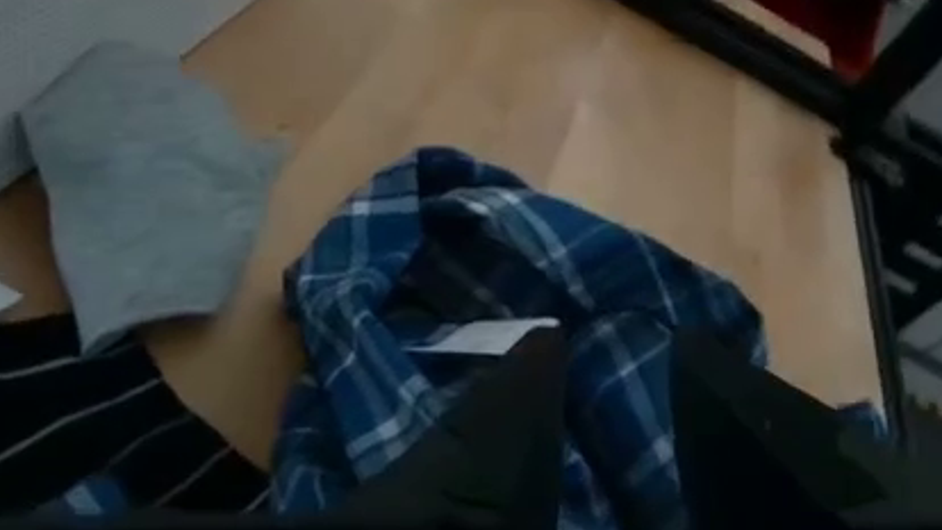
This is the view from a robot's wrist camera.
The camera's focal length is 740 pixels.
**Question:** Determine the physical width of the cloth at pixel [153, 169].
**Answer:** 9.5 centimetres

